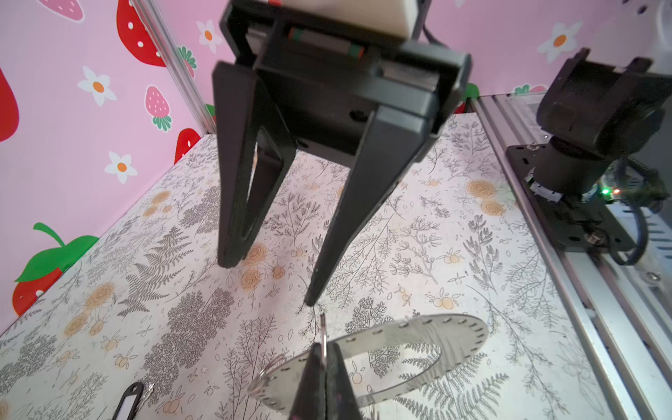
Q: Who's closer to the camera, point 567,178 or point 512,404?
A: point 512,404
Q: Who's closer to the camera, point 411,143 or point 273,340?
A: point 411,143
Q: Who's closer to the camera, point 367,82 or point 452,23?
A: point 367,82
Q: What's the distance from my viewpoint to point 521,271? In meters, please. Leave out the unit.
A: 0.266
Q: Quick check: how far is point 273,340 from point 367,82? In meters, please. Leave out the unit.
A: 0.259
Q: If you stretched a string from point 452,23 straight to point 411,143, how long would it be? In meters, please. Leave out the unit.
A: 0.564
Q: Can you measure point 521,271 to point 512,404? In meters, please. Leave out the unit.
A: 0.132
